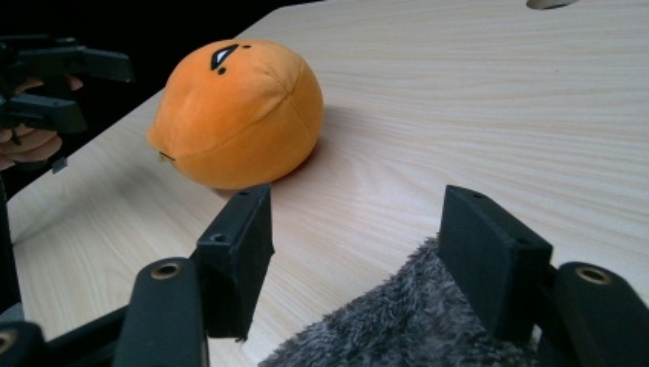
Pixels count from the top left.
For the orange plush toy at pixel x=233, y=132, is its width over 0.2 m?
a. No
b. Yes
a
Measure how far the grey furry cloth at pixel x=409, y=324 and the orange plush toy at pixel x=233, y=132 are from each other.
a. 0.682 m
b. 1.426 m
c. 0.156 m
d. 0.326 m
c
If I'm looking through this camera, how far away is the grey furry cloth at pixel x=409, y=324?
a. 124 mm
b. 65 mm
a
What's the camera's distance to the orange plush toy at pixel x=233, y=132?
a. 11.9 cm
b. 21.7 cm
b
